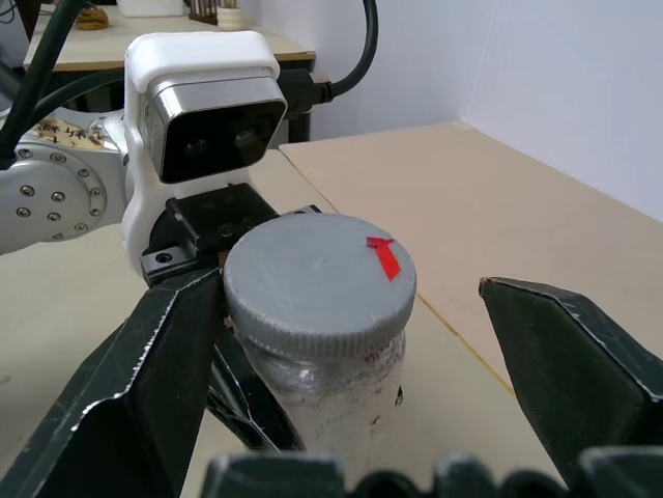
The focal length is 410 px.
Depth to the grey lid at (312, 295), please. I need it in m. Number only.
0.089
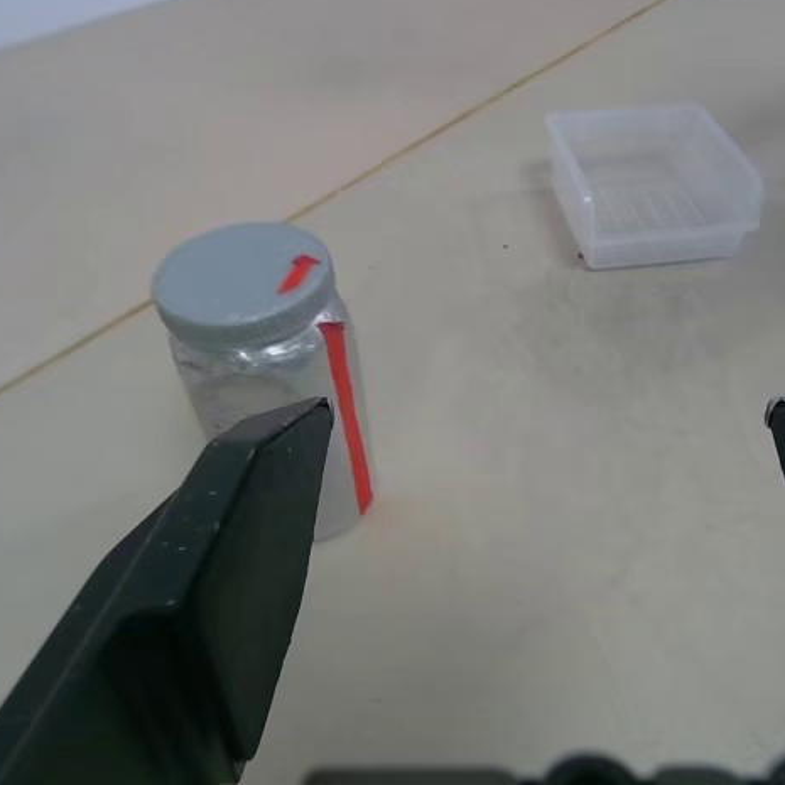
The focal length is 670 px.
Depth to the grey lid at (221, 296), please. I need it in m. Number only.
0.179
